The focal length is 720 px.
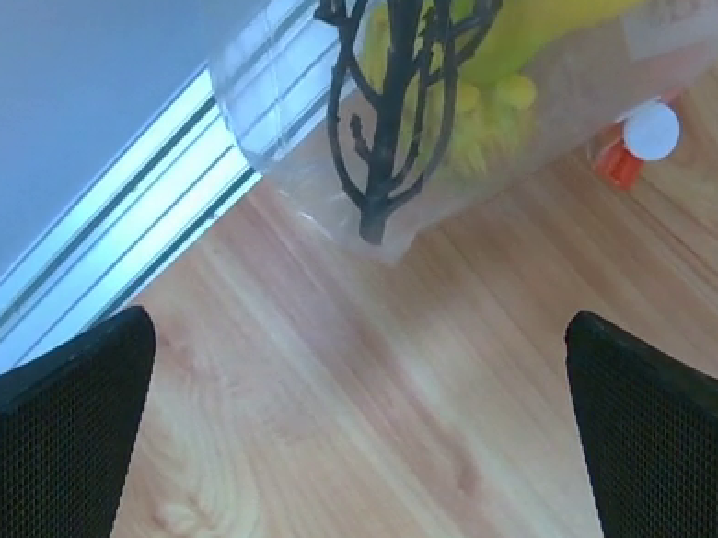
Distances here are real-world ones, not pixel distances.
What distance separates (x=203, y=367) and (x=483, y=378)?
0.092 metres

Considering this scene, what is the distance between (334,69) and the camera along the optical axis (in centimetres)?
21.2

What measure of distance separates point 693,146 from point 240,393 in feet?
0.519

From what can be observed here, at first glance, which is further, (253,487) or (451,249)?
(253,487)

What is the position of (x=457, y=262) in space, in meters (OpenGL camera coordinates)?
(0.030, 0.002, -0.219)

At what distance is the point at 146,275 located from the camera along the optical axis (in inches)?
9.60

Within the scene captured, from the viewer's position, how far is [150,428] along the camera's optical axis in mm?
249

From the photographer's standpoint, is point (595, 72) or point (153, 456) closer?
point (595, 72)

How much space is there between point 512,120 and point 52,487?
123mm

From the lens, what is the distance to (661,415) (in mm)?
104

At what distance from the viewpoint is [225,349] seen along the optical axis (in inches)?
9.41

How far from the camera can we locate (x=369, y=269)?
0.225 meters

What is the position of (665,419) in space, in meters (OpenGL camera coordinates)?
(0.044, -0.021, -0.103)

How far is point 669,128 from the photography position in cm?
19.2

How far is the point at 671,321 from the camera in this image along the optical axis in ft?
0.677

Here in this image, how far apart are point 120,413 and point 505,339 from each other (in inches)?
4.85

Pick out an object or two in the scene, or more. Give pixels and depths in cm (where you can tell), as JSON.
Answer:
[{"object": "zip-top bag", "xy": [288, 115], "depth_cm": 22.6}, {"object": "dark branching stem", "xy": [398, 13]}]

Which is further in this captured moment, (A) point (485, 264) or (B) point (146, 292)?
(B) point (146, 292)
